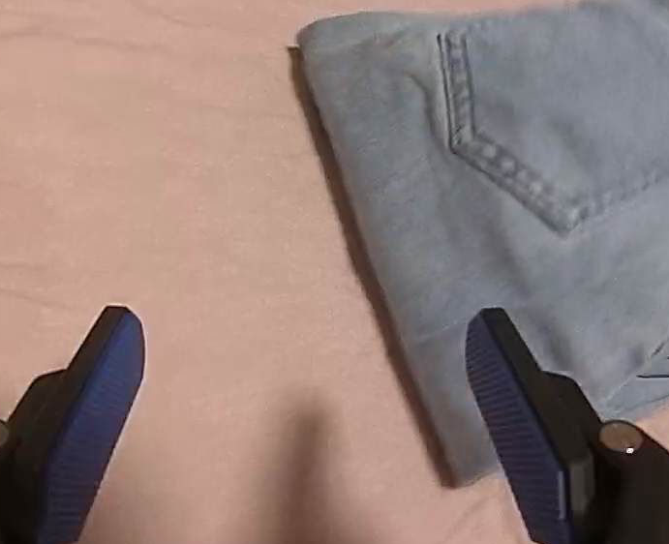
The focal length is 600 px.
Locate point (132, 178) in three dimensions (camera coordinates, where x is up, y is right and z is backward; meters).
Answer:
(0.030, -0.068, -0.191)

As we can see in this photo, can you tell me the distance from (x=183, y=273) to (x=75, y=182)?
0.155 ft

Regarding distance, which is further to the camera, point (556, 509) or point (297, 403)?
point (297, 403)

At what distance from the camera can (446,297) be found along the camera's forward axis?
0.199 meters

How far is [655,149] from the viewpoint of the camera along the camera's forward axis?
204mm

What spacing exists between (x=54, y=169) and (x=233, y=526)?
12.5 centimetres

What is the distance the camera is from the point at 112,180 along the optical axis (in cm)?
18.7

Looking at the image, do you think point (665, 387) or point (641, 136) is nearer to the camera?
point (641, 136)

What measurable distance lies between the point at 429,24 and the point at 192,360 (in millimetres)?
167

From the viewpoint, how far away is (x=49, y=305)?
0.157 metres

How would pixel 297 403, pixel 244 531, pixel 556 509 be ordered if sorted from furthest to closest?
pixel 297 403 > pixel 244 531 > pixel 556 509

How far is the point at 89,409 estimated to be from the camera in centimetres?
8.8

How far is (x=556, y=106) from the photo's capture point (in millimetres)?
208

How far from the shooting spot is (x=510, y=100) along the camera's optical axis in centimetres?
21.3

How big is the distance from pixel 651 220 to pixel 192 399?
0.171 meters

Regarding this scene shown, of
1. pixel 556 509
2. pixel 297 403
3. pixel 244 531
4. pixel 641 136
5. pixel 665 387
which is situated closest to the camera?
pixel 556 509

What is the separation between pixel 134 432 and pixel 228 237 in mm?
74

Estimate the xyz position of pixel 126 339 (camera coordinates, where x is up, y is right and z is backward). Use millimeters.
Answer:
(-13, -38, -106)

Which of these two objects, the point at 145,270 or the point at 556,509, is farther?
the point at 145,270

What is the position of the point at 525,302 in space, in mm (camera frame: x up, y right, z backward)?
(-12, 65, -196)

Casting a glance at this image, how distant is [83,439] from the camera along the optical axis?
8.4 cm

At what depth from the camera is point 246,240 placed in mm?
199
